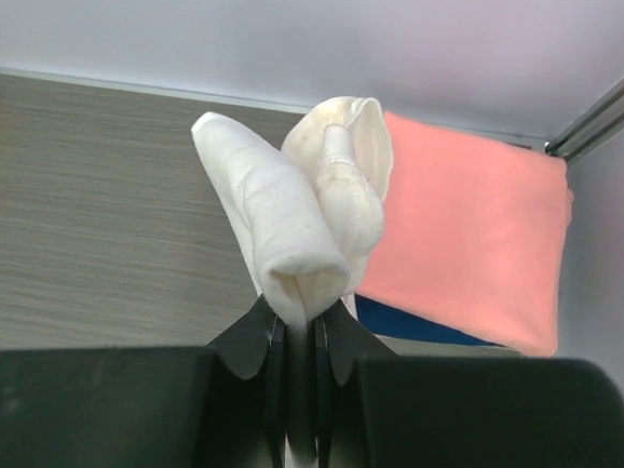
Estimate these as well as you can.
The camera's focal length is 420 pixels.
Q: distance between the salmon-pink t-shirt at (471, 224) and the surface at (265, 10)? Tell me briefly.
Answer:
It's about 29.4 cm.
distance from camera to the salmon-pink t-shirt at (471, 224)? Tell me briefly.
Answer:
Approximately 41.9 cm.
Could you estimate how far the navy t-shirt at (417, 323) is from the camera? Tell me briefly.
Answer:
Close to 42.6 cm.
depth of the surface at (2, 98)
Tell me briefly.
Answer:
The surface at (2, 98) sits about 58.9 cm away.
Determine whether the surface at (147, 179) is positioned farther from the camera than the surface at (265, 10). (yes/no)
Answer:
Yes
